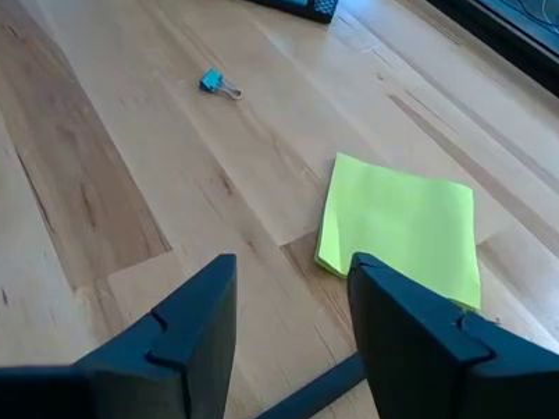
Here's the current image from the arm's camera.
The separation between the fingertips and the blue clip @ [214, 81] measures 0.186 m.
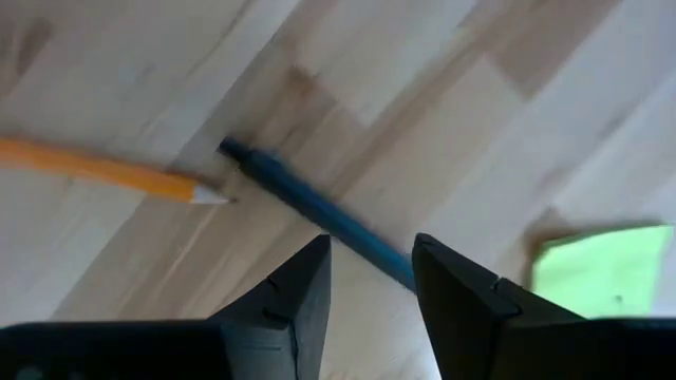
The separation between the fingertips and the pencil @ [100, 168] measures 0.091 m.
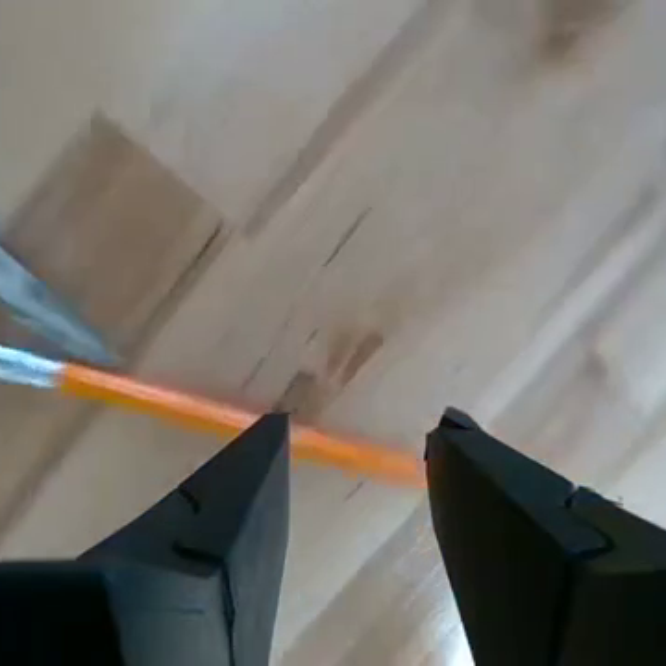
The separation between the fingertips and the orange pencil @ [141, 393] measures 0.062 m.
